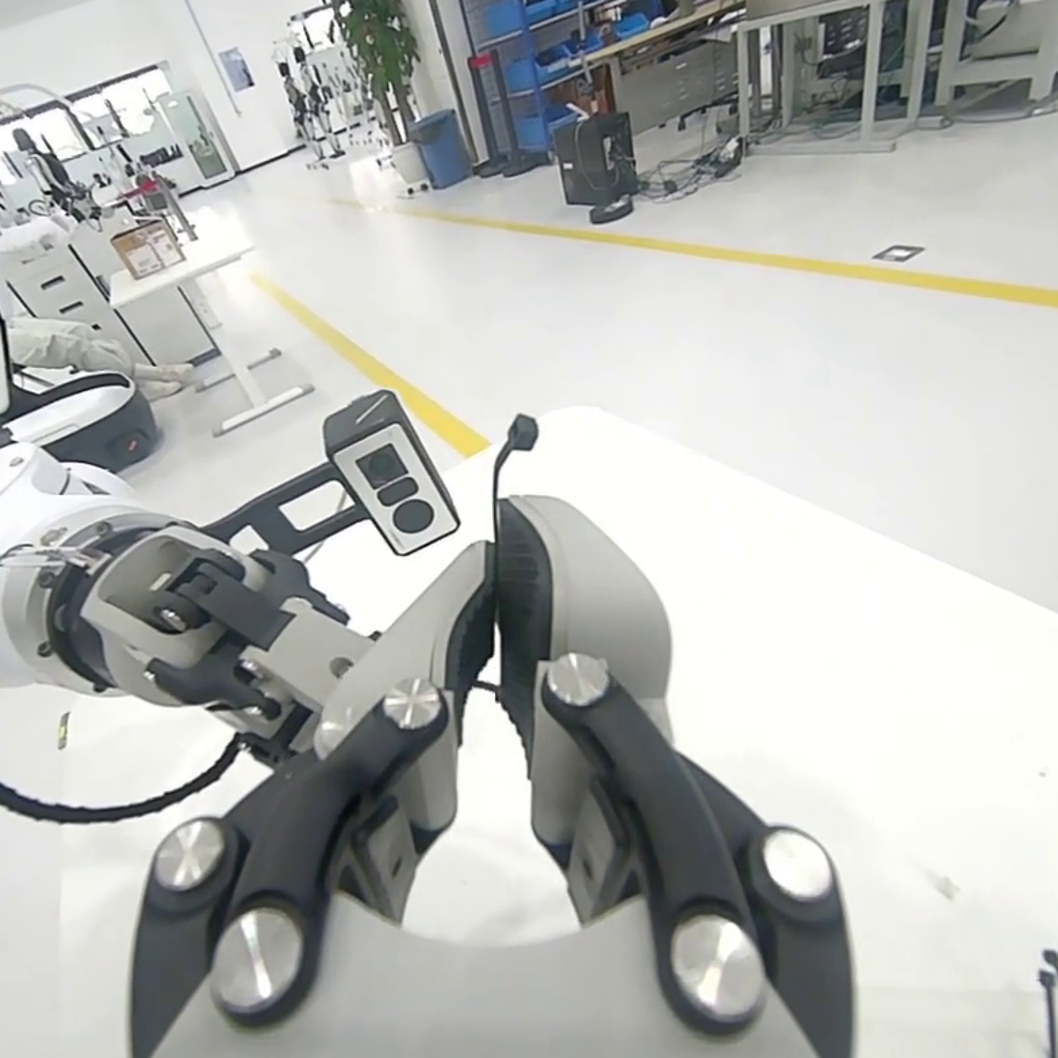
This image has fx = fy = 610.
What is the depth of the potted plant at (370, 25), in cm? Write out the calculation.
Actual size ≈ 51.4 cm
Endpoints: (341, 39), (404, 11)
Size in pixels = √((404 − 341)² + (39 − 11)²) = 69 px
Distance from the camera = focal length × actual size ÷ size in pixels = 610 × 51.4 ÷ 69 = 454.4 cm
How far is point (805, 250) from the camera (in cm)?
236.0
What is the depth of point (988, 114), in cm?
279.6
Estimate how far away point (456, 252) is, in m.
3.688
